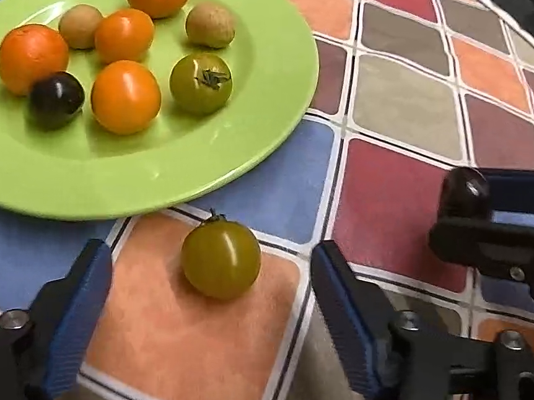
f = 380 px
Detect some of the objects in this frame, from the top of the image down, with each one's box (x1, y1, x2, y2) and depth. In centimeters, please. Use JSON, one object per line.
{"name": "orange tomato", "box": [94, 8, 154, 64], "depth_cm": 18.6}
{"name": "green tomato", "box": [169, 52, 233, 116], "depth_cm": 16.5}
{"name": "orange tomato", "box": [90, 60, 161, 135], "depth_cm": 15.6}
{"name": "black round fruit", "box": [28, 72, 85, 129], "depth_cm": 16.1}
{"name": "black round fruit", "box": [437, 167, 492, 220], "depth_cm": 11.6}
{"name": "green tomato", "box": [181, 214, 261, 300], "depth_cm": 12.1}

